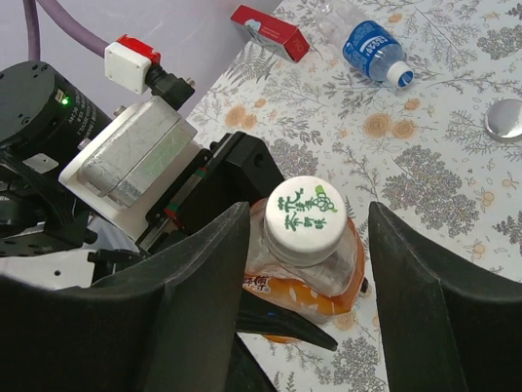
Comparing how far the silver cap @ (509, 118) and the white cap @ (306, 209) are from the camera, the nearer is the white cap.
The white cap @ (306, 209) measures 3 centimetres across.
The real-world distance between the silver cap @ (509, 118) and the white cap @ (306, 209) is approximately 39 centimetres.
